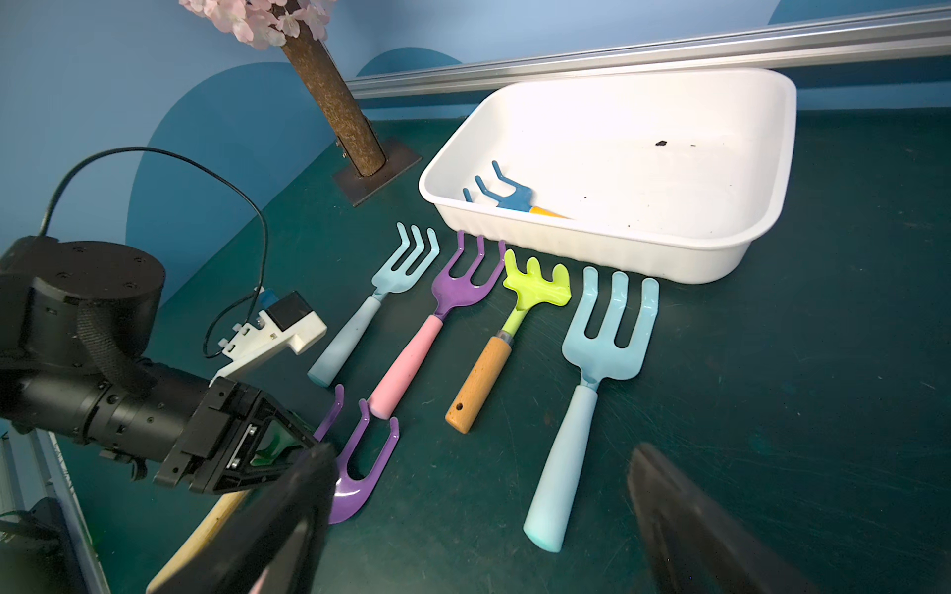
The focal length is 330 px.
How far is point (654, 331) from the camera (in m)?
0.302
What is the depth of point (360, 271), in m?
0.476
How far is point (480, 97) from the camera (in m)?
0.570
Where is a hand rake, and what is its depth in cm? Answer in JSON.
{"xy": [506, 196], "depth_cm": 46.7}
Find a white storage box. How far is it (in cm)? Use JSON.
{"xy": [721, 154], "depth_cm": 39.1}
